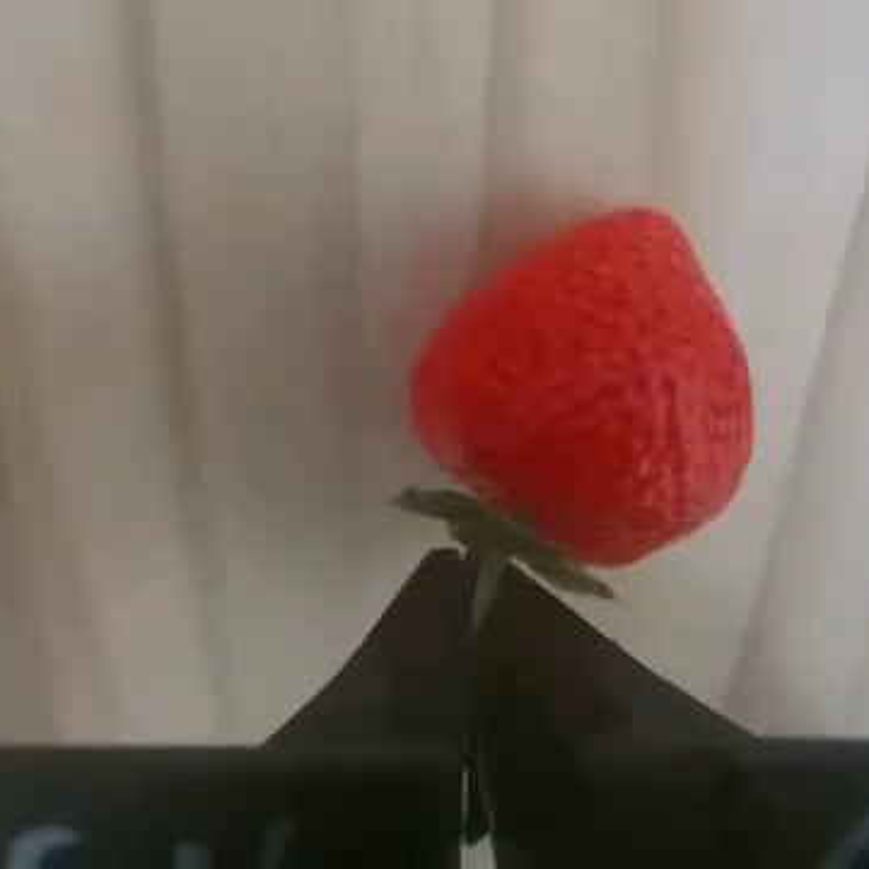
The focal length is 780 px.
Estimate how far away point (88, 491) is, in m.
0.10
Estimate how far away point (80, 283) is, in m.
0.09
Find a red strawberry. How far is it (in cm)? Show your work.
Location: (580, 377)
Endpoints: (514, 264), (665, 545)
Span in the image = sqrt((665 - 514)^2 + (545 - 264)^2) = 319 px
True span ≈ 3.9 cm
Distance from the camera = focal length * true span / span in the image = 780 * 3.9 / 319 = 9.5 cm
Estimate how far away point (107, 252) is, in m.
0.09
